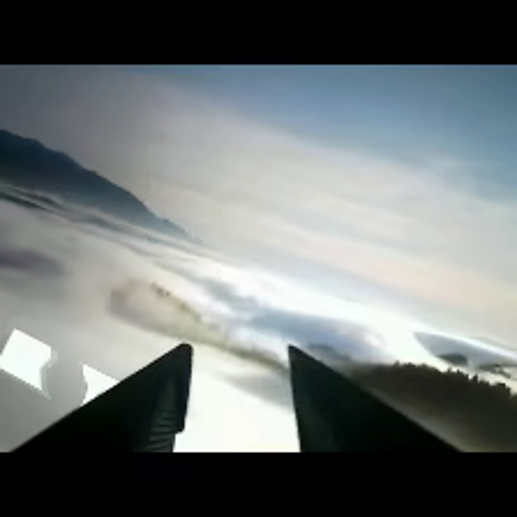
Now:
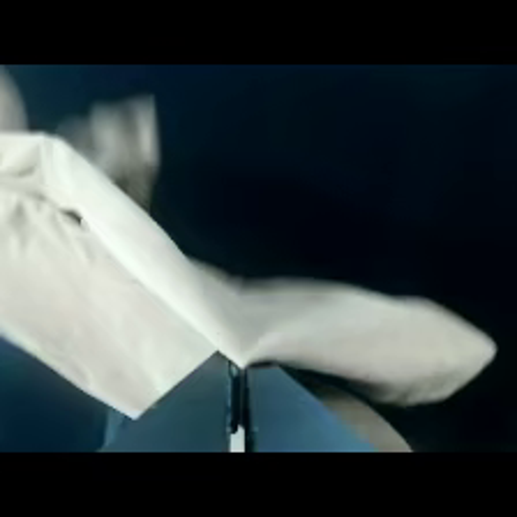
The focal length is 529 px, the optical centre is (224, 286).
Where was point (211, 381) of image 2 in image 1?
on the gripper
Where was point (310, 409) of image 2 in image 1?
on the gripper
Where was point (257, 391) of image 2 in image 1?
on the gripper
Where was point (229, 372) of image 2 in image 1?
on the gripper
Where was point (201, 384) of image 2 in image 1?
on the gripper
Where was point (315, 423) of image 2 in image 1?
on the gripper
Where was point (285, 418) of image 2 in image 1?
on the gripper
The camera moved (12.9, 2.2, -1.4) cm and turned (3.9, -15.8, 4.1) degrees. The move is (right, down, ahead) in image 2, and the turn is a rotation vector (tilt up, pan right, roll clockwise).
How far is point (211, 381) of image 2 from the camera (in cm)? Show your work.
Match in image 1: it moves with the camera, so can't triangulate
Depth ≈ 13.2 cm
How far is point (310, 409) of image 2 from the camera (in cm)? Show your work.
Match in image 1: it moves with the camera, so can't triangulate
Depth ≈ 11.7 cm
